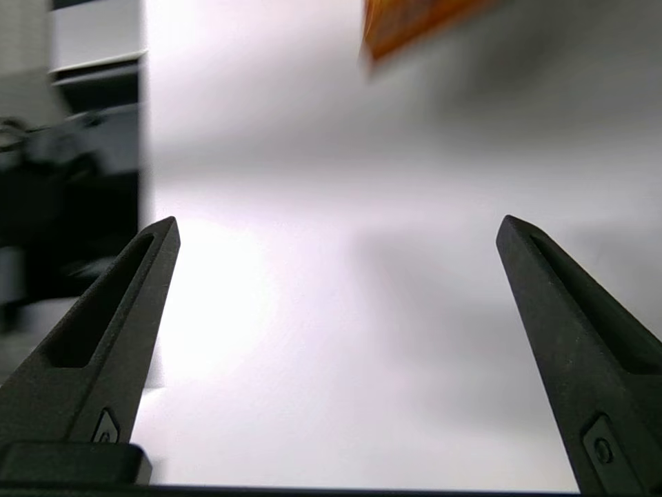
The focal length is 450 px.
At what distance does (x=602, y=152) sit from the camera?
0.240 meters

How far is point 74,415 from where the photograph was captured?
68 millimetres

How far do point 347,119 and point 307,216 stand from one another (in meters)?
0.060

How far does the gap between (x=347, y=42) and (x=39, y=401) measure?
247mm

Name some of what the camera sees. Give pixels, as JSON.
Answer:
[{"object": "cookie", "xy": [411, 19]}]

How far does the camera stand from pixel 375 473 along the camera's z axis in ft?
0.805

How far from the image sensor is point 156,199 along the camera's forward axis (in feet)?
0.888

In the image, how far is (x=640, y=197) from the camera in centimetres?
23.7

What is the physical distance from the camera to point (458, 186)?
0.815 feet

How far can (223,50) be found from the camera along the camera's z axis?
27.1cm

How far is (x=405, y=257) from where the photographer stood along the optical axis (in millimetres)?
250

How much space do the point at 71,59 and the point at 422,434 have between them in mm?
429

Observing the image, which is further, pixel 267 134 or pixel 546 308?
pixel 267 134

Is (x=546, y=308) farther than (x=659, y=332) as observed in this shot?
No

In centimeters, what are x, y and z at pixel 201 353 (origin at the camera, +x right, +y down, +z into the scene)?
(-7.8, 6.3, 26.1)

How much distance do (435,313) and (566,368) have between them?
145mm

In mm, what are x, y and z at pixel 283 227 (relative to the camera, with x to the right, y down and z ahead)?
(-29, -12, 259)

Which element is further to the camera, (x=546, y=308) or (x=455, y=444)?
(x=455, y=444)
